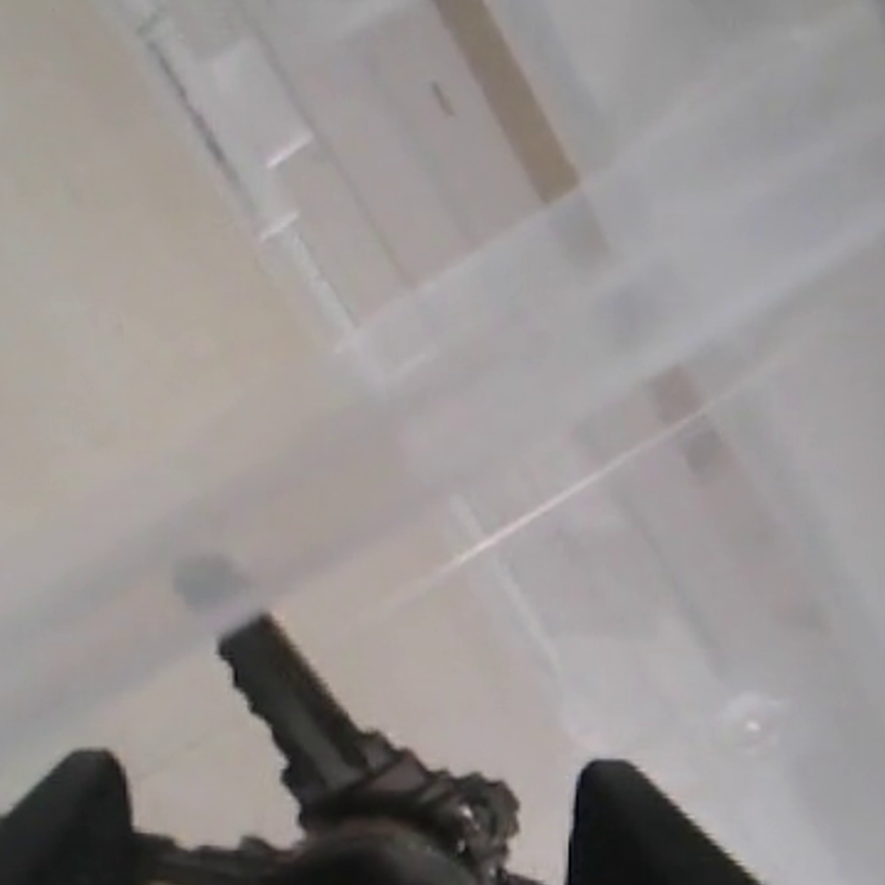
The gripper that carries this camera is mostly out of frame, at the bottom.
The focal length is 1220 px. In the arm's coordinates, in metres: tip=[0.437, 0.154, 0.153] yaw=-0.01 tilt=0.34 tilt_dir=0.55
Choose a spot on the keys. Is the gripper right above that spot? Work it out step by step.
Keys: pixel (369, 878)
Spot straight below the gripper: (339, 816)
Error right in the image: about 0.002 m
Error up in the image: about -0.006 m
Image right, in the arm's axes = (cos(yaw), sin(yaw)) = (cos(-0.01), sin(-0.01)) = (1.000, -0.010)
Image up, in the arm's axes = (-sin(yaw), cos(yaw)) = (0.010, 1.000)
Move = error right * image right + error up * image up = 0.002 * (1.000, -0.010) + (-0.006) * (0.010, 1.000) = (0.002, -0.006) m
Goal = tip + move = (0.437, 0.154) + (0.002, -0.006) = (0.439, 0.148) m
Distance to move = sqrt(0.002^2 + (-0.006)^2) = 0.006 m
Lined up (within 0.02 m)? 0.006 < 0.02, so yes
